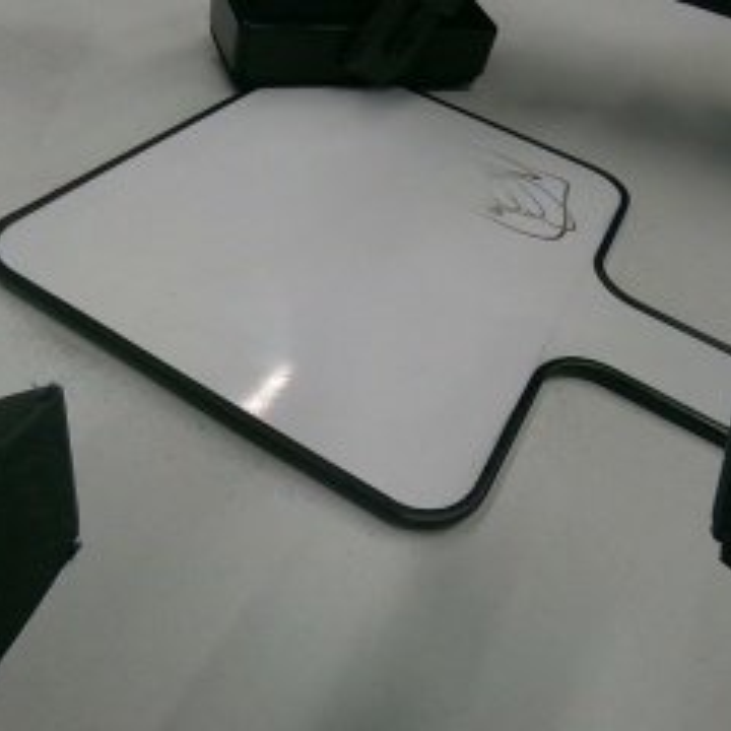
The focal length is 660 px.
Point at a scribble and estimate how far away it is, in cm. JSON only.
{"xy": [531, 190], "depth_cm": 26.6}
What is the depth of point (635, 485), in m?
0.18
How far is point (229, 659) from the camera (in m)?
0.13
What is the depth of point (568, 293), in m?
0.23
